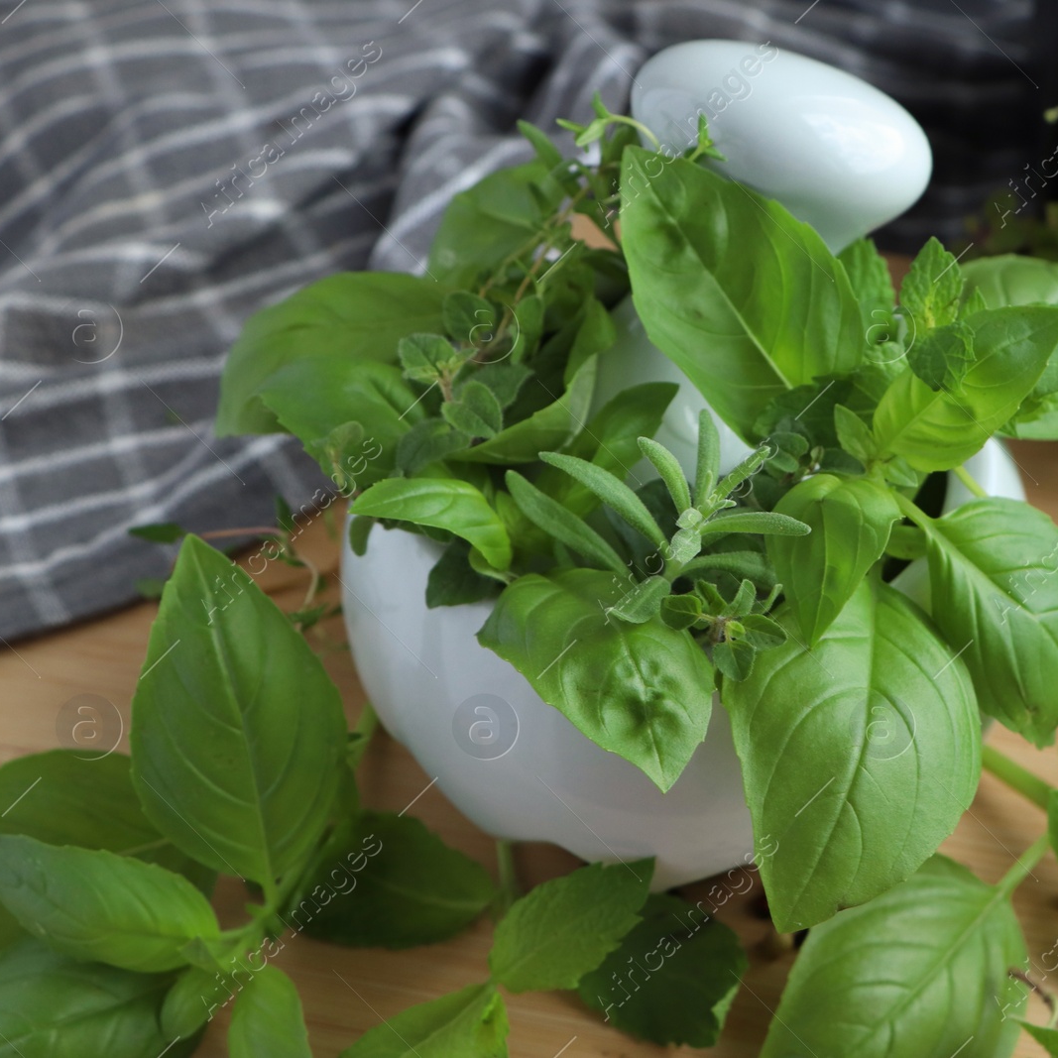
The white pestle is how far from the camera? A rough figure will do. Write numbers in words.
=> thirty-four centimetres
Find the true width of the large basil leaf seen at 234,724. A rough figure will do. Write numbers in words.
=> four centimetres
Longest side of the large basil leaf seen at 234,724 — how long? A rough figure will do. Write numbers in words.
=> six centimetres
